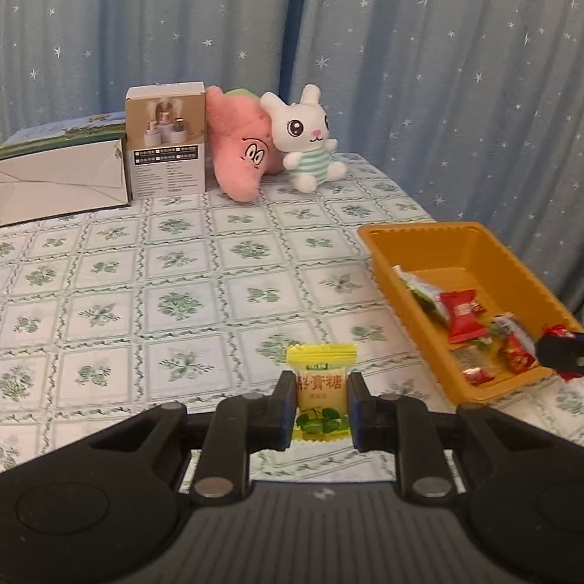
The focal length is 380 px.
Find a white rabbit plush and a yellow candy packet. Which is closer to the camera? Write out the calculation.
White rabbit plush: pixel (299, 125), depth ~ 58.7 cm
Yellow candy packet: pixel (321, 367), depth ~ 15.4 cm
Compare the depths: 15.4 < 58.7
Closer to the camera: yellow candy packet
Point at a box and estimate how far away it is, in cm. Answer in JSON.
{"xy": [165, 116], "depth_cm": 51.0}
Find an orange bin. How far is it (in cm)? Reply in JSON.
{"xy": [449, 254], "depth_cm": 53.0}
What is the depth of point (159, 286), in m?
0.43
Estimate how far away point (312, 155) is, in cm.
62.6
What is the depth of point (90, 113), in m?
0.72
